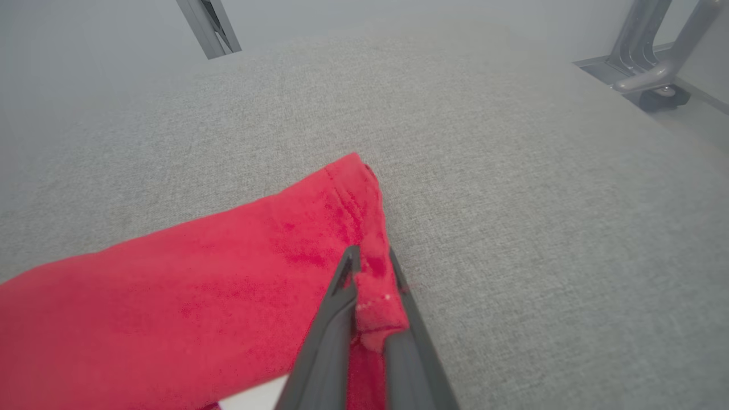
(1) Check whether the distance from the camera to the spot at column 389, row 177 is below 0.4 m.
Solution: Yes
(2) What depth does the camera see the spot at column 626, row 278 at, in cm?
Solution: Roughly 11.6 cm
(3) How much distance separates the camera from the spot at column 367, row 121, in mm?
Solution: Roughly 184 mm
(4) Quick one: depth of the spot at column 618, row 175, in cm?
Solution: Roughly 14.6 cm
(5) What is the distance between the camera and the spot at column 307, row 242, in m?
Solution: Roughly 0.125 m
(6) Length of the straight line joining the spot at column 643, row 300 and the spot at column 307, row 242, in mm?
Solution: Roughly 142 mm
